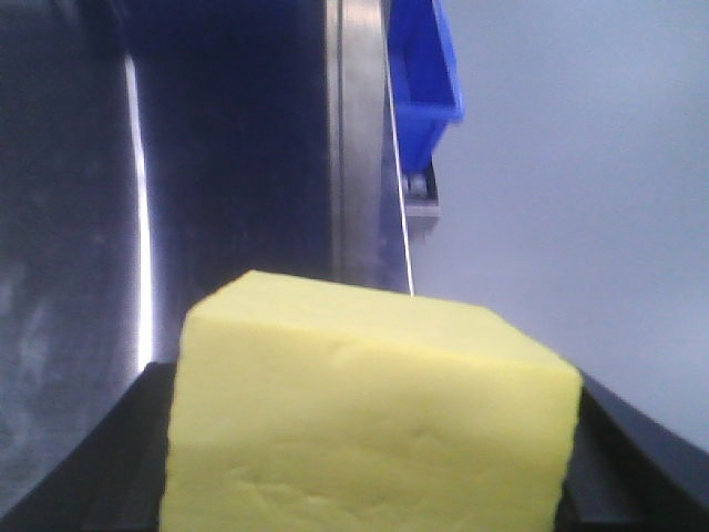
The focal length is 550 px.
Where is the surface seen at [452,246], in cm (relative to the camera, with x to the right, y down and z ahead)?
(22.0, -0.1, 124.2)

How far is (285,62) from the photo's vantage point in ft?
1.318

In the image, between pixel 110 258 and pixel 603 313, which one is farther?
pixel 603 313

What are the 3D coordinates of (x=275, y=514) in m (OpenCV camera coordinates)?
(-0.011, 0.038, 0.079)

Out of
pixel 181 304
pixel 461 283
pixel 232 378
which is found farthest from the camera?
pixel 461 283

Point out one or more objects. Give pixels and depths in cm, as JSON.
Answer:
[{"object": "yellow foam block", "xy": [366, 388], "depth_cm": 7.7}]

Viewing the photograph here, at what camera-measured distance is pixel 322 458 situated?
0.078m

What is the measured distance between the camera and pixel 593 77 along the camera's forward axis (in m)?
1.537

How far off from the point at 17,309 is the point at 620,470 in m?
0.305

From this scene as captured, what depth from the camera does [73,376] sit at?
0.895 ft

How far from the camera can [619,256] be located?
4.219ft

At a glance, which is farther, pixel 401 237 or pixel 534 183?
pixel 534 183

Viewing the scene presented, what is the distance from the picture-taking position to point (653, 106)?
4.945 ft

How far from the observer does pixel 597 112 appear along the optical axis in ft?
4.814

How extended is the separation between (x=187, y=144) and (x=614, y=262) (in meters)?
1.166

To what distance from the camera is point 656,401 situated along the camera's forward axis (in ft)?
3.780

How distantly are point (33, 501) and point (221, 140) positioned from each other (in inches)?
12.28

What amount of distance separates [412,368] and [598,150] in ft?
4.897
